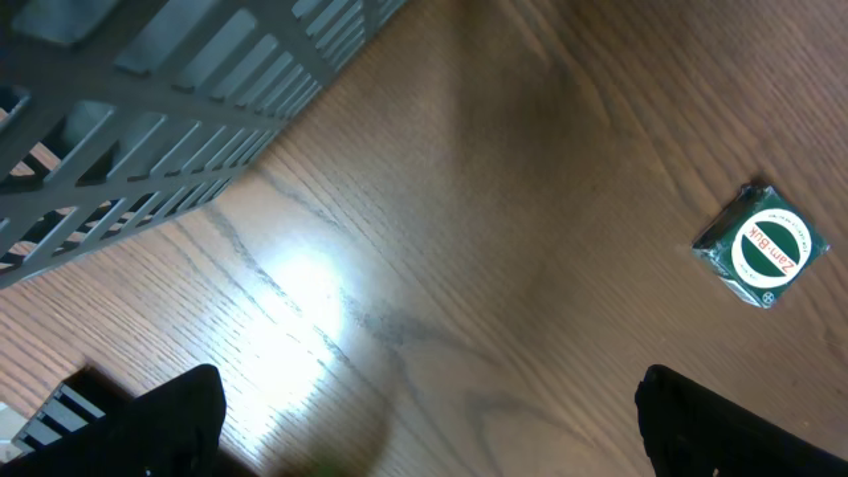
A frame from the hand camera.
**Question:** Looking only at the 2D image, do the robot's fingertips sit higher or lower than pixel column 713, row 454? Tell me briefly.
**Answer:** The robot's fingertips are higher in the 2D image.

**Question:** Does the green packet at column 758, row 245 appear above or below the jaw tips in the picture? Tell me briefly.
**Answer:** In the picture, the green packet at column 758, row 245 is above the jaw tips.

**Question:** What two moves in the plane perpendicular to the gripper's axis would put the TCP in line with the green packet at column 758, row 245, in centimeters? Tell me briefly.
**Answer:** Shift 23.5cm right and 6.4cm down.

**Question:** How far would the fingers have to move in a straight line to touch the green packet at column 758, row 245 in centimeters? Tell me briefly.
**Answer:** I estimate 31.4cm.

